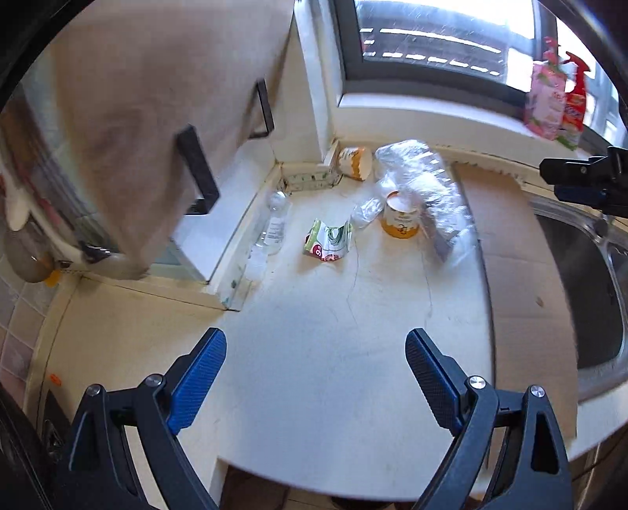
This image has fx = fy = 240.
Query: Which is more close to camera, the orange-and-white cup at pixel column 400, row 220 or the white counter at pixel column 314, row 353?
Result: the white counter
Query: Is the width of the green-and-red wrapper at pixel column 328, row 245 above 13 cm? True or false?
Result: false
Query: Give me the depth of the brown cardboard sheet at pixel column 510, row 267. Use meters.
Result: 0.258 m
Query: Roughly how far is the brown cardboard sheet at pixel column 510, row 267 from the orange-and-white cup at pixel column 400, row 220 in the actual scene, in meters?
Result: 0.181 m
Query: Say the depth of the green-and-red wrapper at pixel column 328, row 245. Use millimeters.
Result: 333 mm
